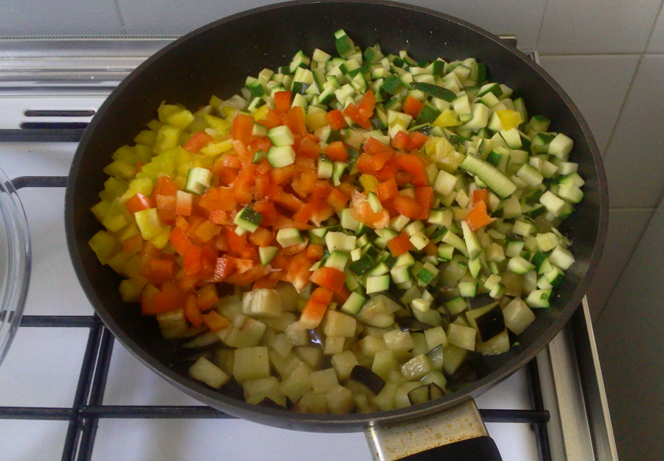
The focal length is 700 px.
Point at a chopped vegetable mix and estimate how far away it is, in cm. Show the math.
Position in the image: (342, 228)
Endpoints: (93, 248), (581, 199)
Size in pixels = √((581 − 93)² + (248 − 199)²) = 490 px
True size ≈ 25.5 cm
Distance from the camera = focal length × true size ÷ size in pixels = 700 × 25.5 ÷ 490 = 36.4 cm
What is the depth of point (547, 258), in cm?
35.5
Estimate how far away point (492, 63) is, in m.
0.41
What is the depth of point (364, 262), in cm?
35.7
